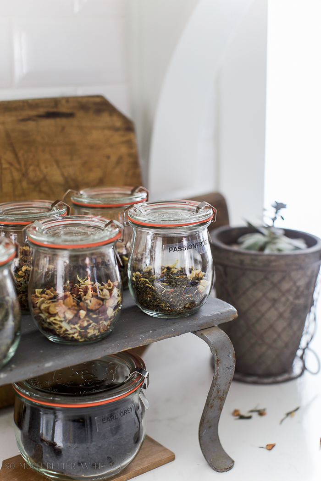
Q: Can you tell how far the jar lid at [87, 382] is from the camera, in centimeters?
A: 58.5 centimeters
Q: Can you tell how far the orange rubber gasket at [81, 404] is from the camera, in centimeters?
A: 55.0 centimeters
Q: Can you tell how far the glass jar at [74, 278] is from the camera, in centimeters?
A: 53.1 centimeters
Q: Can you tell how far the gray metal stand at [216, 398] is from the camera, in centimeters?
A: 59.8 centimeters
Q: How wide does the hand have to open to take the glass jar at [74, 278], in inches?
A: 2.6 inches
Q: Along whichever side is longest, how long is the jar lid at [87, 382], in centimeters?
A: 10.4 centimeters
